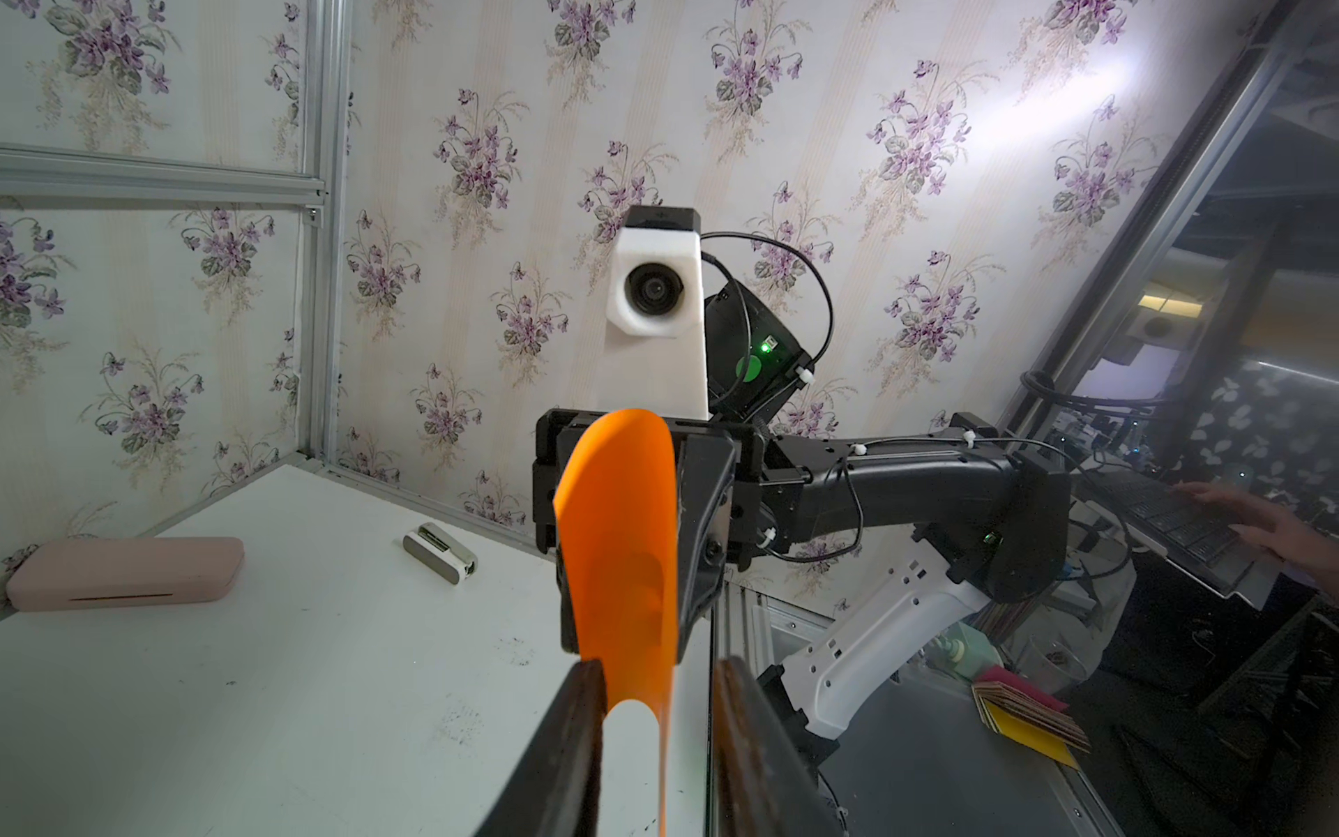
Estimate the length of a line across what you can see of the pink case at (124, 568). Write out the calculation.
True span: about 7.2 cm
Edge pixels: (123, 539), (127, 606)
Apparent span = sqrt((127 - 123)^2 + (606 - 539)^2) = 67 px
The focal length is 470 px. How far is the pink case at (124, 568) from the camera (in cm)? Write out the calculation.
Depth = focal length * true span / apparent span = 470 * 7.2 / 67 = 50.5 cm
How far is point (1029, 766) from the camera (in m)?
0.686
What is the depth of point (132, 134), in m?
0.464
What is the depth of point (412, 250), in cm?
70.8
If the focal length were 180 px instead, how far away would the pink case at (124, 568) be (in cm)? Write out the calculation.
Depth = focal length * true span / apparent span = 180 * 7.2 / 67 = 19.3 cm
